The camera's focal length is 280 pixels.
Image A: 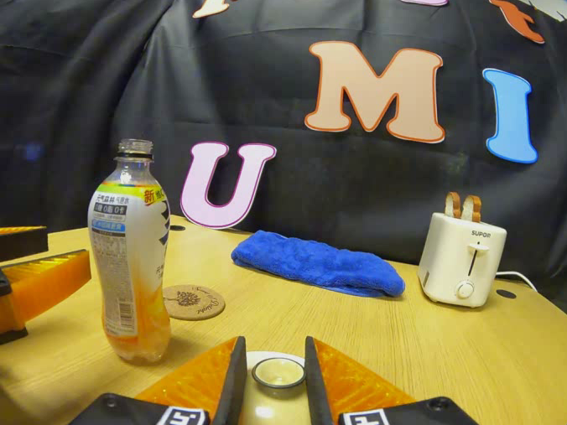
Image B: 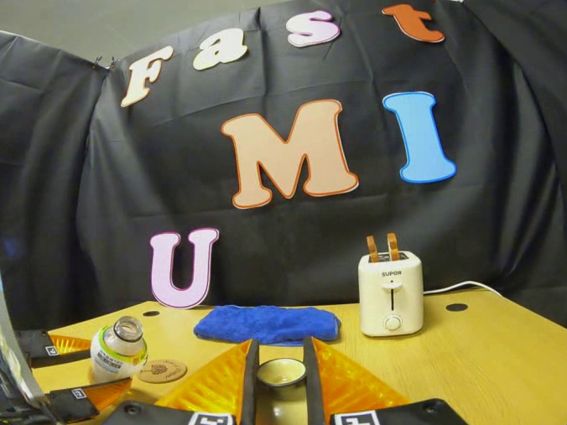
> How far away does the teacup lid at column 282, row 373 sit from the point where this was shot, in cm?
around 11.1 cm
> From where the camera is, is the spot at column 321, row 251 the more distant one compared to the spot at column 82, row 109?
no
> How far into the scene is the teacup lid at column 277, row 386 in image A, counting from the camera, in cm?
around 10.0 cm
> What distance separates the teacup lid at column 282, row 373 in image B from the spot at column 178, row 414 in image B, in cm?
around 6.6 cm
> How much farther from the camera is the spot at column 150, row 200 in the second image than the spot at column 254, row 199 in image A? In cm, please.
14.4 cm
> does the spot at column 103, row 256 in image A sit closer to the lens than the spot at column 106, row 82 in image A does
yes
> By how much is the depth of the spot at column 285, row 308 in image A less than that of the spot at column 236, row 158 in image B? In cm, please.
48.5 cm
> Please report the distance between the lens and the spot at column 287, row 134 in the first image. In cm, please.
around 74.1 cm
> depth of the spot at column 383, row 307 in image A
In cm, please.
around 38.3 cm
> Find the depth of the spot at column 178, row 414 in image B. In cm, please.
around 5.7 cm
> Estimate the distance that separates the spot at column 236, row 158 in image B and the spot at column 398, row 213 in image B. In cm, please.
around 53.1 cm
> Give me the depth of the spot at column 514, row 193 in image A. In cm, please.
around 51.7 cm
